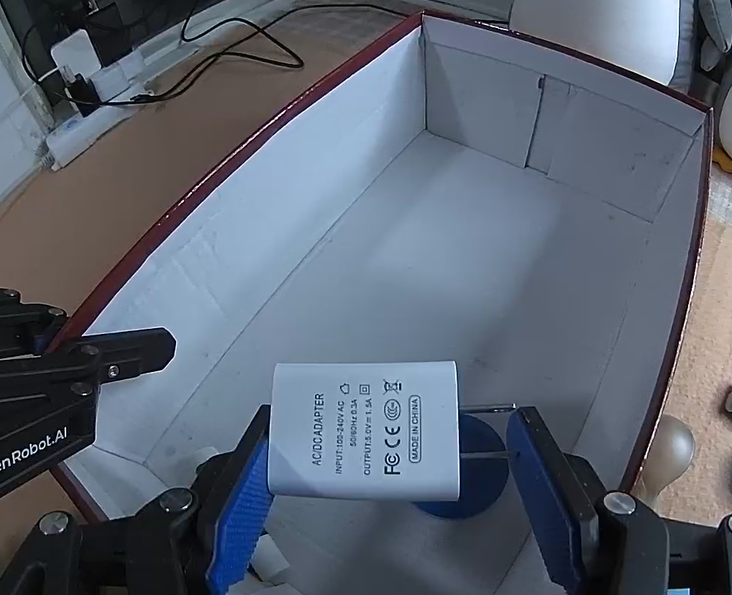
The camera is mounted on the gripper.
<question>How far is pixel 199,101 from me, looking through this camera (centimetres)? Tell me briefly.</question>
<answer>Relative to the camera, pixel 199,101 sits at a depth of 39.6cm.</answer>
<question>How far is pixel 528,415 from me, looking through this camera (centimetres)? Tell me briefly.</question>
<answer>Relative to the camera, pixel 528,415 sits at a depth of 10.5cm.</answer>
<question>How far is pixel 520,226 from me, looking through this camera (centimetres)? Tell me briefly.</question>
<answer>Relative to the camera, pixel 520,226 sits at a depth of 26.8cm.</answer>
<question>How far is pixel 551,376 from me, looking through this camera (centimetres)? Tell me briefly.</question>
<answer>Relative to the camera, pixel 551,376 sits at a depth of 21.5cm.</answer>
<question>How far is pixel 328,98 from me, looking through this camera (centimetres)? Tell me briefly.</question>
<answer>Relative to the camera, pixel 328,98 sits at a depth of 21.0cm.</answer>
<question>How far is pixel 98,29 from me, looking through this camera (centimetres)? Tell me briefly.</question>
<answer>Relative to the camera, pixel 98,29 sits at a depth of 34.8cm.</answer>
